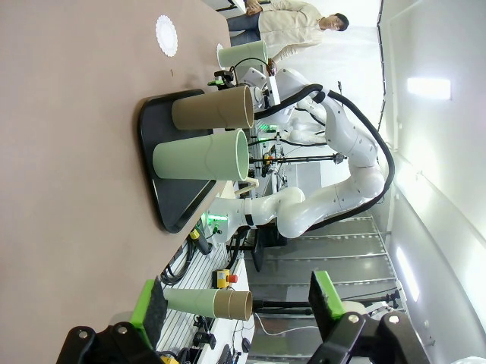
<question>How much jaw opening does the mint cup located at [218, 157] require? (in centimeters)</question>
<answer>7.0 centimeters</answer>
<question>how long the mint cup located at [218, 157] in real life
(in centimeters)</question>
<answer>16.8 centimeters</answer>
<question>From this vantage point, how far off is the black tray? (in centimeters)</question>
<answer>59.9 centimeters</answer>
